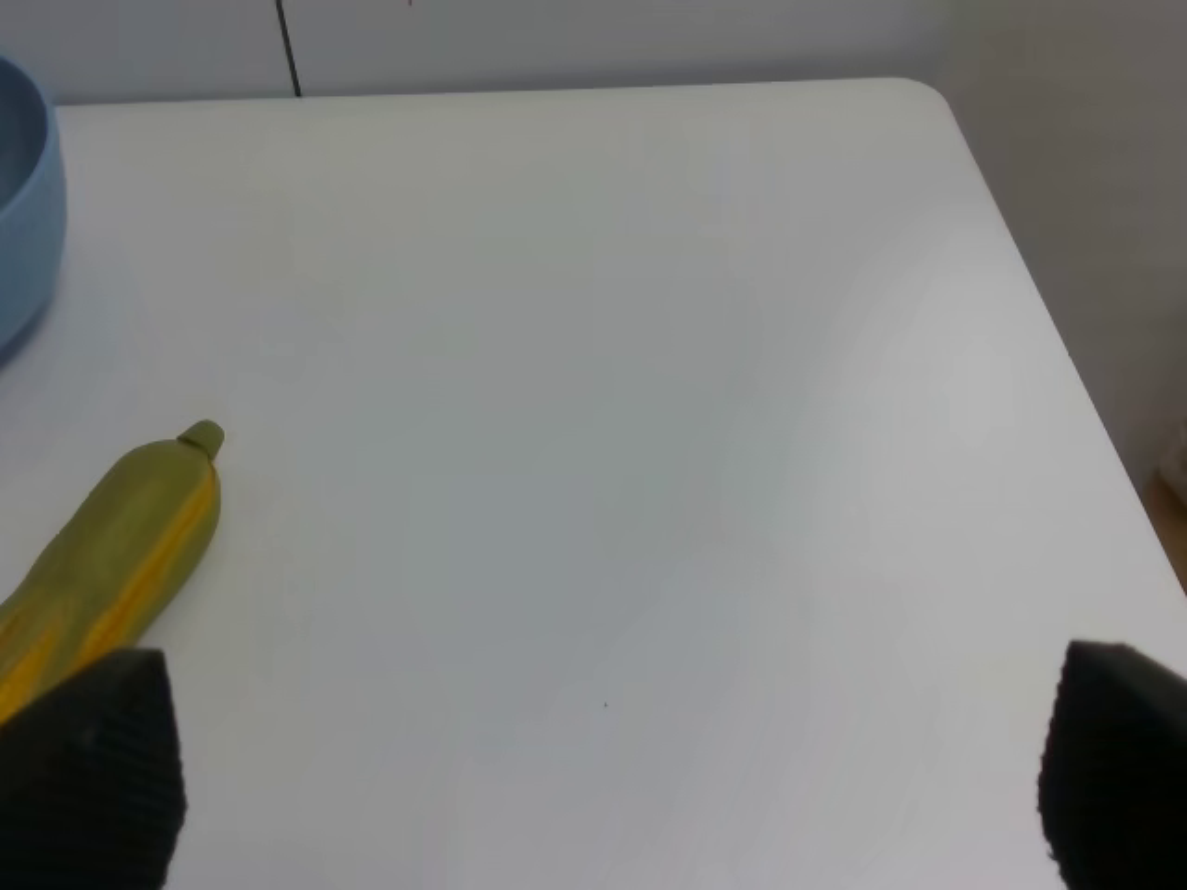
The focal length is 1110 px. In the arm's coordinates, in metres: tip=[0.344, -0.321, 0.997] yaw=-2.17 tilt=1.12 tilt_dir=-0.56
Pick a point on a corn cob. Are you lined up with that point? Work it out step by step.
Corn cob: pixel (112, 559)
Spot straight below the gripper: below the image
Error right in the image ~ -0.193 m
Error up in the image ~ 0.183 m
Image right, in the arm's axes = (cos(yaw), sin(yaw)) = (cos(-2.17), sin(-2.17)) = (-0.564, -0.826)
Image up, in the arm's axes = (-sin(yaw), cos(yaw)) = (0.826, -0.564)
Move = error right * image right + error up * image up = -0.193 * (-0.564, -0.826) + 0.183 * (0.826, -0.564) = (0.260, 0.056) m
New position = tip + move = (0.344, -0.321) + (0.260, 0.056) = (0.604, -0.265) m
Distance to move = sqrt(0.260**2 + 0.056**2) = 0.266 m
Lined up (within 0.02 m)? 0.266 >= 0.02, so no
